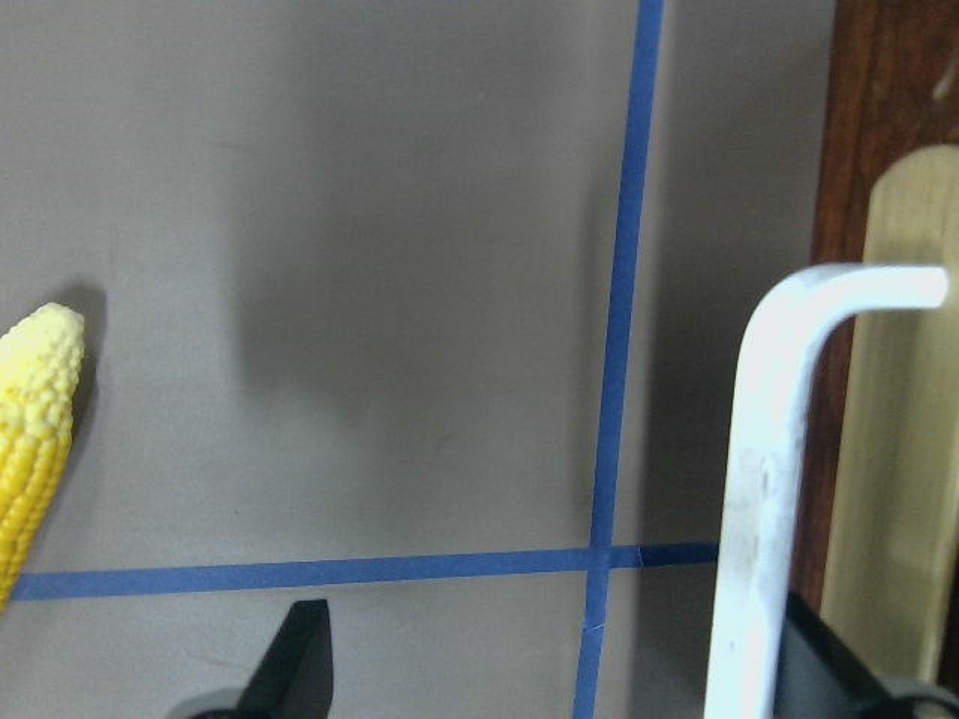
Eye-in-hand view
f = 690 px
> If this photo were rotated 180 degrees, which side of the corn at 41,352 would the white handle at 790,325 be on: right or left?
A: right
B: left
B
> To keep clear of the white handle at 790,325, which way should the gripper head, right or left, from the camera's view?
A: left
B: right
A
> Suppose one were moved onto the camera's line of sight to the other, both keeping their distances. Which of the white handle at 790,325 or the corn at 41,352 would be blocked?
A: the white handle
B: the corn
B
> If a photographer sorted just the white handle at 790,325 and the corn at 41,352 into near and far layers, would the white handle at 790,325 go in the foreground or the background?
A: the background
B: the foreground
B
